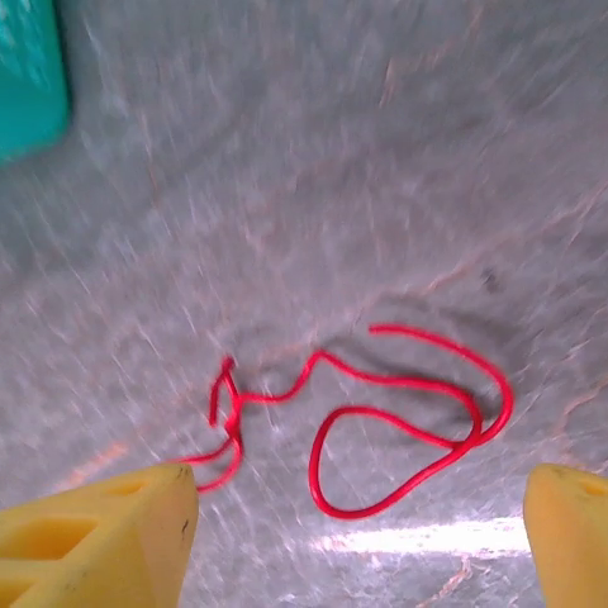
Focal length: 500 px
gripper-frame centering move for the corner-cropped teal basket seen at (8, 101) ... 13.4 centimeters left; 5.9 centimeters up
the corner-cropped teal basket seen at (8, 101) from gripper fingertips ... 19.8 centimeters
